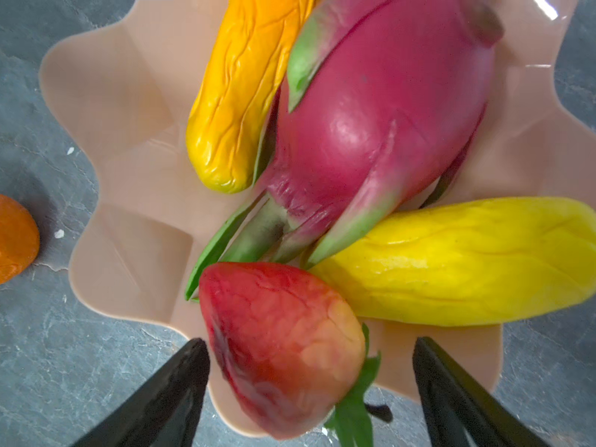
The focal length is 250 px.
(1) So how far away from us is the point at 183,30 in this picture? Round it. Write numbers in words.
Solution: Six inches.
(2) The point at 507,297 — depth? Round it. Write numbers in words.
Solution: Four inches.
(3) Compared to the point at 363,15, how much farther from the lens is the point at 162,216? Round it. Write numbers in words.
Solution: Three inches.
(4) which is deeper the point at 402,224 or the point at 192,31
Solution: The point at 192,31.
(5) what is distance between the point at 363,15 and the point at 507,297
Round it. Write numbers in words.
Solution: Four inches.
